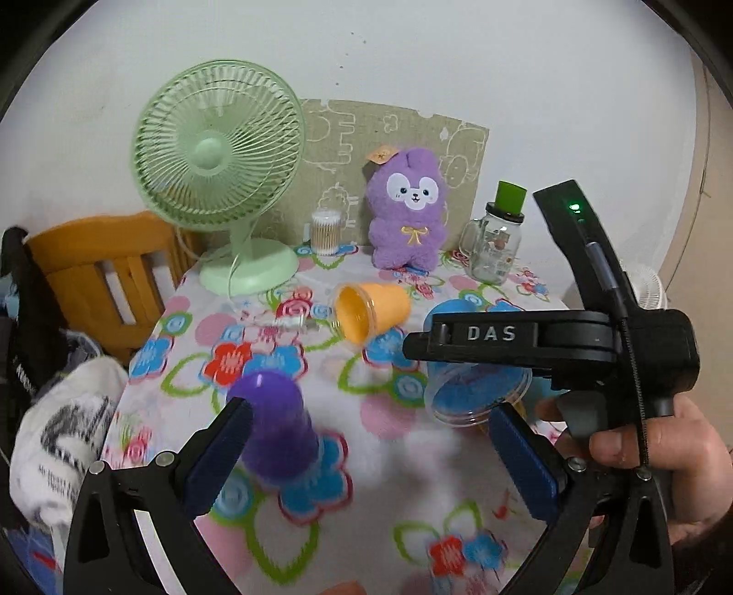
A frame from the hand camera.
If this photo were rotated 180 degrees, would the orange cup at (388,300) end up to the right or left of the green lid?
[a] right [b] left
a

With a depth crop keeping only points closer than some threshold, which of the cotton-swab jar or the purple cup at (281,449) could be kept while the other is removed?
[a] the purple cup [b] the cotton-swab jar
a

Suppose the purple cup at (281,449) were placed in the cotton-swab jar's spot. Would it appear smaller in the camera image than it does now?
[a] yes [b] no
a

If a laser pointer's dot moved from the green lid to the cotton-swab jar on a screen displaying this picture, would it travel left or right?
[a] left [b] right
a

